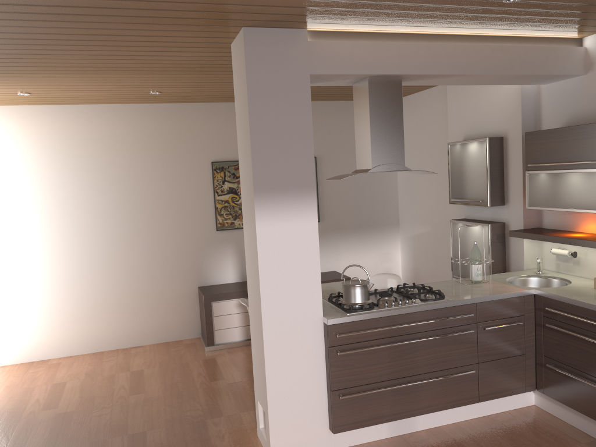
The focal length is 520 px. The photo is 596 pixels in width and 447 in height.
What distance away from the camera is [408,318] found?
3.41 m

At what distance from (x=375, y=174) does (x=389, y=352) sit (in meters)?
3.52

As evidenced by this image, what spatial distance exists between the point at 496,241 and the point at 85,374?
13.4ft

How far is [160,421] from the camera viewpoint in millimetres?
3957

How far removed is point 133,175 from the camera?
5.70 metres

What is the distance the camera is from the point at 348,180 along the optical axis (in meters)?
6.46

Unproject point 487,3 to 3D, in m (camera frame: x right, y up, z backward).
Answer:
(1.05, 1.22, -2.85)

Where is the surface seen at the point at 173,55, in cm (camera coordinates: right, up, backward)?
(-87, 117, -361)

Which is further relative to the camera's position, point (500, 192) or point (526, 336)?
point (500, 192)

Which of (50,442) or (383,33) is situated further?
(50,442)

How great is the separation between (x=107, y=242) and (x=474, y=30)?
4231mm

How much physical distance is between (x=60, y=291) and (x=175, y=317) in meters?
1.26

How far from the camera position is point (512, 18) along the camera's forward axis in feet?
10.5

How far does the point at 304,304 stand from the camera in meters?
3.27

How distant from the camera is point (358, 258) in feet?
21.6

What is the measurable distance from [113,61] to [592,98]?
3478 millimetres

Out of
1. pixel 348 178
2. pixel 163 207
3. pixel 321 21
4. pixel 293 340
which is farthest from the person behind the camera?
pixel 348 178

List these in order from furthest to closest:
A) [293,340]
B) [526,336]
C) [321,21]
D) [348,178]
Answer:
1. [348,178]
2. [526,336]
3. [293,340]
4. [321,21]

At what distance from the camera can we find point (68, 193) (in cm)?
552

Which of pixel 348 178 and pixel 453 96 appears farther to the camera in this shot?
pixel 348 178

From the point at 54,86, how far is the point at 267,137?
2418mm

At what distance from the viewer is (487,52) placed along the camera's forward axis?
11.6ft

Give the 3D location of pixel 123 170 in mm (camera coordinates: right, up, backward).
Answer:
(-1919, 578, -5664)
